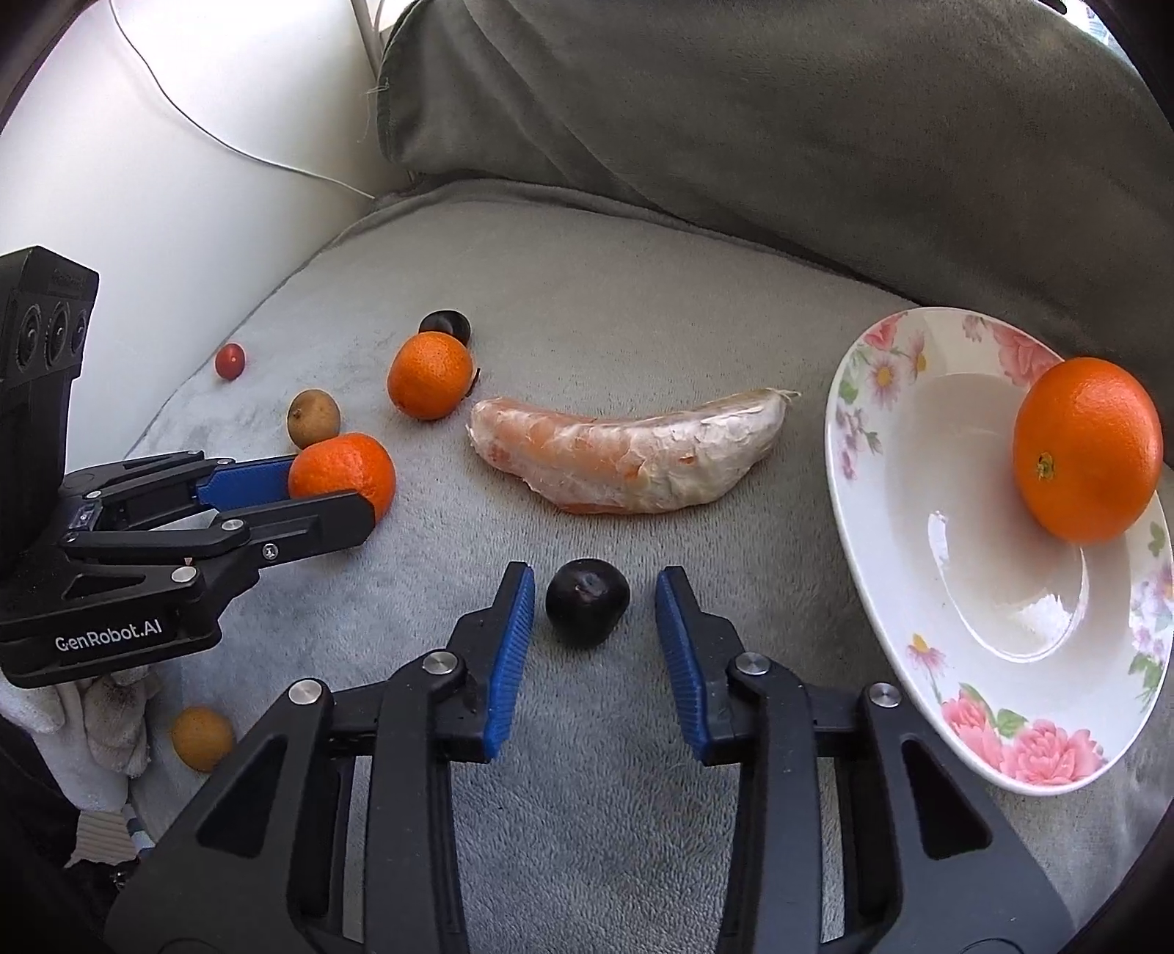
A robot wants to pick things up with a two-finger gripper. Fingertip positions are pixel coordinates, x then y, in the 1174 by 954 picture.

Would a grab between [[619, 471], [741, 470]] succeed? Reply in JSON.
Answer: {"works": false, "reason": "too_narrow"}

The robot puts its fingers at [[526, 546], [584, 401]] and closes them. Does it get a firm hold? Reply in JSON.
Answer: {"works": true}

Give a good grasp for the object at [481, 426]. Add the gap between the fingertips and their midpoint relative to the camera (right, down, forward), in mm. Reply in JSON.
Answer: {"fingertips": [[671, 412], [679, 539]], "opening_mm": 47, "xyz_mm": [27, 2, 139]}

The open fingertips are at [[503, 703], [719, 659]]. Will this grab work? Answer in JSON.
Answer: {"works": false, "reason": "misses"}

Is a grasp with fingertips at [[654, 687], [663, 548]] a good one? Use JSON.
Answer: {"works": false, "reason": "slips"}

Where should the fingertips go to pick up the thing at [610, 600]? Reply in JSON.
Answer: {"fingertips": [[517, 638], [666, 574]]}

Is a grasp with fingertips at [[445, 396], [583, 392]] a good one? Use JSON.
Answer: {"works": false, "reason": "finger_hits_object"}

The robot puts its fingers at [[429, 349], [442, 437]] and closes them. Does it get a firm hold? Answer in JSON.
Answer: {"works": true}

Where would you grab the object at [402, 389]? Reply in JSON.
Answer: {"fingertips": [[374, 422], [497, 352]]}

